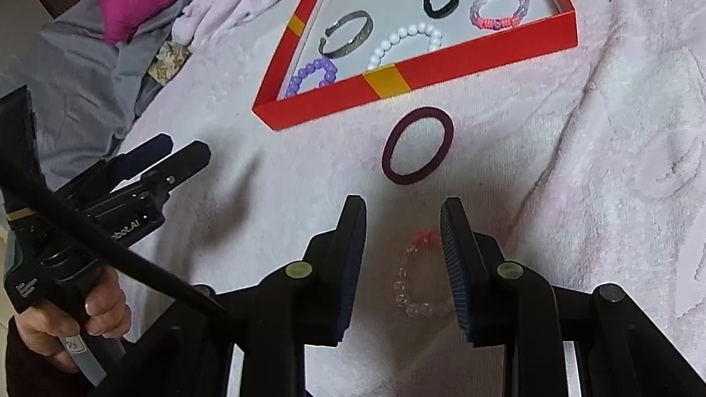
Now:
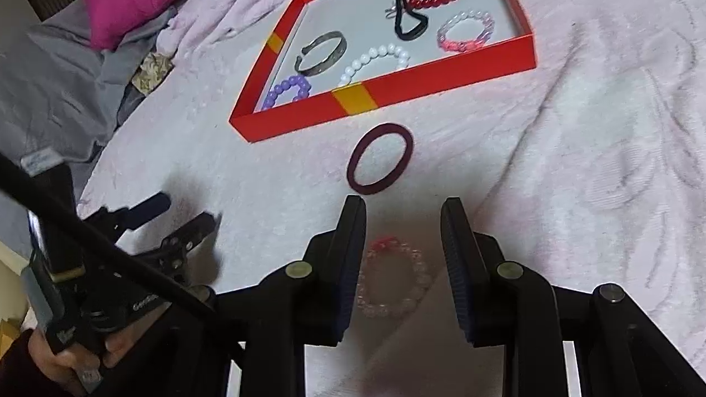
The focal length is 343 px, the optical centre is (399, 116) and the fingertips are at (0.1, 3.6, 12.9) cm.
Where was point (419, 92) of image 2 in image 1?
[456, 73]
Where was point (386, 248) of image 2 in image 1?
[428, 243]
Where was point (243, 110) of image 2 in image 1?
[266, 97]
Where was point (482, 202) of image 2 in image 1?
[529, 191]
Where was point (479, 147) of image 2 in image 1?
[523, 131]
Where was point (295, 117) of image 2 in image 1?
[322, 102]
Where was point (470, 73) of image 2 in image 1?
[508, 52]
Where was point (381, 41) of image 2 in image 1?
[411, 20]
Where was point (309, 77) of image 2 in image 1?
[335, 59]
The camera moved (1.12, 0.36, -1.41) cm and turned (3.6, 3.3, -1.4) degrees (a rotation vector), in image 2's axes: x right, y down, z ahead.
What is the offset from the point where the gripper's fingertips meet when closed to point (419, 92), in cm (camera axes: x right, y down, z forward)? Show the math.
In image 1: (456, 73)
Lens distortion: small
Without the rotation = (456, 73) rotated by (-3.6, -3.3, 1.4) degrees = (436, 96)
Shift in x = 436 - 419 = 17 px
Pixels from centre = 436 - 399 = 37 px
Depth = (focal length * move right - pixels from centre * move ahead) / shift = (343 * 1.12 - 37 * (-1.41)) / 17 = (384.16 - (-52.17)) / 17 = 436.33 / 17 = 25.7 cm
Right of the camera = (x - centre x) * depth / focal length = (419 - 399) * 25.7 / 343 = 1.5 cm
Down from the camera = (y - centre y) * depth / focal length = (92 - 116) * 25.7 / 343 = -1.8 cm
Offset = (right, down, depth) - fingertips = (1.5, -1.8, 25.7) - (0.1, 3.6, 12.9) = (1.4, -5.4, 12.8) cm
Between the fingers? no
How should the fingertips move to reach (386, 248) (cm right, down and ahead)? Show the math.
In image 1: (428, 243)
Lens distortion: too large to triangulate
Estimated depth ~ 18.3 cm
Right of the camera ~ -0.7 cm
Down from the camera ~ 7.5 cm
Offset = (right, down, depth) - fingertips = (-0.7, 7.5, 18.3) - (0.1, 3.6, 12.9) = (-0.8, 3.9, 5.4) cm
Between the fingers? no
